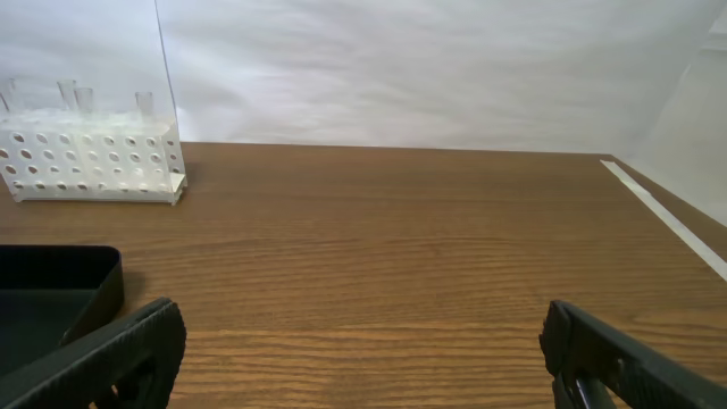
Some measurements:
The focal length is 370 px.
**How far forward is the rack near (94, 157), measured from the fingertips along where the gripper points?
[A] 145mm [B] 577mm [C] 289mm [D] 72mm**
[C]

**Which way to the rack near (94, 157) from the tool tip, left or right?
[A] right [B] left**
[B]

